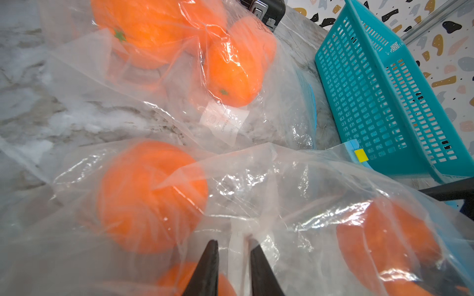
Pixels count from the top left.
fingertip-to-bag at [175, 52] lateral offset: Left 5.1cm.
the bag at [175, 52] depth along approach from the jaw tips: 10.4cm.
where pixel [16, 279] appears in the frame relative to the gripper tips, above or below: Below.
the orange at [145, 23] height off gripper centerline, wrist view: Up 11.4cm.
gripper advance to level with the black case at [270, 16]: 27.0cm.
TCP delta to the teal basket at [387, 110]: Right 22.4cm, up 3.2cm and forward 18.1cm.
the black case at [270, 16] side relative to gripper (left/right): Right.
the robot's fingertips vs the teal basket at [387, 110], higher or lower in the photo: Lower.
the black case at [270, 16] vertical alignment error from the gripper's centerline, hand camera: Up 15.2cm.
